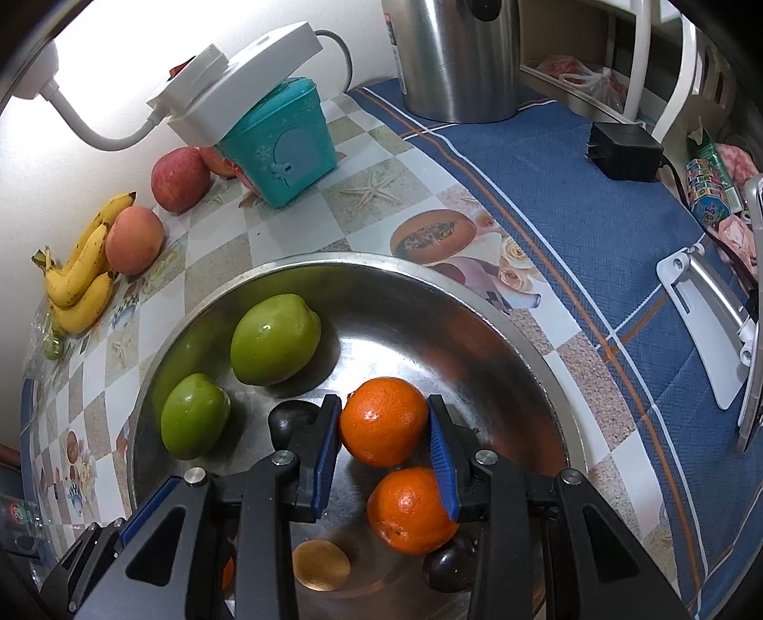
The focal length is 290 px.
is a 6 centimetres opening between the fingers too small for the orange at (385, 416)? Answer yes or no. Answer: no
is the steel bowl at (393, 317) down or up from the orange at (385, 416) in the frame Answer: up
